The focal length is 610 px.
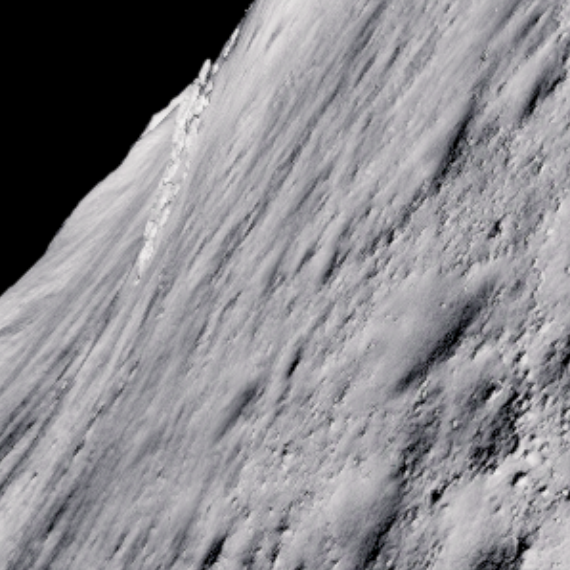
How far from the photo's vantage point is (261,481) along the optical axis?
6.72m

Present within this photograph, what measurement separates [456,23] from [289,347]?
15.9 ft

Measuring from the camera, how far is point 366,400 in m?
5.64

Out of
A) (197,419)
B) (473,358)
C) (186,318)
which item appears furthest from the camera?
(186,318)

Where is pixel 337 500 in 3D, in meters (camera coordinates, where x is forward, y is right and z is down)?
(5.28, 0.44, 1.85)

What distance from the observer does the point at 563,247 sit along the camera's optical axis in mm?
4356

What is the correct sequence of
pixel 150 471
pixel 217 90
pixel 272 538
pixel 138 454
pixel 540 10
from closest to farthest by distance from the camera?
pixel 272 538, pixel 540 10, pixel 150 471, pixel 138 454, pixel 217 90

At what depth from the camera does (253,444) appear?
7.36 m

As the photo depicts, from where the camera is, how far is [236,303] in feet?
36.3

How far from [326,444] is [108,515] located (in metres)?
7.71

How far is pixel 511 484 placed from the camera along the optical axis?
3750 mm

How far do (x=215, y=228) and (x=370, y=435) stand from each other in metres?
11.3

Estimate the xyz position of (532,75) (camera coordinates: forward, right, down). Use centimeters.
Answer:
(585, 232, -197)

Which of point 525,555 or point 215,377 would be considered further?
point 215,377

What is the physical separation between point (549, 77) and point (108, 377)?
59.9 feet

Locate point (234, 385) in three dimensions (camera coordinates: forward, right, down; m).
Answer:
(8.99, -0.76, 1.48)

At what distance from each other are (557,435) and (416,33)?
762 cm

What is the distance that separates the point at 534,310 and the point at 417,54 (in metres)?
5.89

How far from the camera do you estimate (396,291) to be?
6.12 meters

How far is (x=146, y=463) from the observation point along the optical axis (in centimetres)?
1122

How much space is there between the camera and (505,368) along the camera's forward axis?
428 centimetres

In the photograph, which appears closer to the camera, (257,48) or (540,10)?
(540,10)

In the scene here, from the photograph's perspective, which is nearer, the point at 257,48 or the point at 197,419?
the point at 197,419
